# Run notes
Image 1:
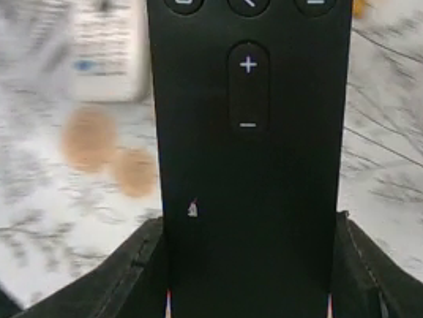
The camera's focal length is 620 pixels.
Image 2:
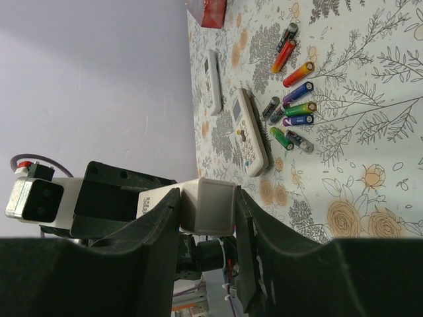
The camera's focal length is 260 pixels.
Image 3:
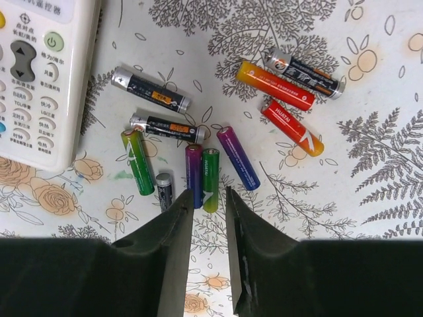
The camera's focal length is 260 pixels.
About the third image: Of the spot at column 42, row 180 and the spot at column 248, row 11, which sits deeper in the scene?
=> The spot at column 42, row 180
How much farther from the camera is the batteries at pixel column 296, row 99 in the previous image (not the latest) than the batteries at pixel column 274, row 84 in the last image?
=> 0.143 metres
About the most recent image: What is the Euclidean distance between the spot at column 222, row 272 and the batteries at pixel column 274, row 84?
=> 0.157 metres
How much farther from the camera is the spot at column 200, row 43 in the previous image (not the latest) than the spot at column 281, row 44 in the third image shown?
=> 0.530 metres
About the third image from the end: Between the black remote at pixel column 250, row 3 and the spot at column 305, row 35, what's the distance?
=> 0.012 metres
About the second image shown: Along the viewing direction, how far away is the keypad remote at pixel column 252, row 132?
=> 0.352 metres
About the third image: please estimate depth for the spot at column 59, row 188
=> 0.179 metres
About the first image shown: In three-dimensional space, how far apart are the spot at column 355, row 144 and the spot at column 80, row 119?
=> 0.174 metres
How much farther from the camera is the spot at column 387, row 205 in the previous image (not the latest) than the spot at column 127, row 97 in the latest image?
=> 0.039 metres
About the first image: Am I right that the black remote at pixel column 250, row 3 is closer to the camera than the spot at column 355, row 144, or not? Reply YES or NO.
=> YES
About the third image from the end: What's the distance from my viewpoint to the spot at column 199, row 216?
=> 0.133 metres
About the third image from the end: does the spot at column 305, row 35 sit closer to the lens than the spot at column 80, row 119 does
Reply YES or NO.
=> YES
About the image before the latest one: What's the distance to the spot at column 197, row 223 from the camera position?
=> 0.130 metres
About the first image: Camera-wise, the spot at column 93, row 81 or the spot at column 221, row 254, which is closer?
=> The spot at column 221, row 254
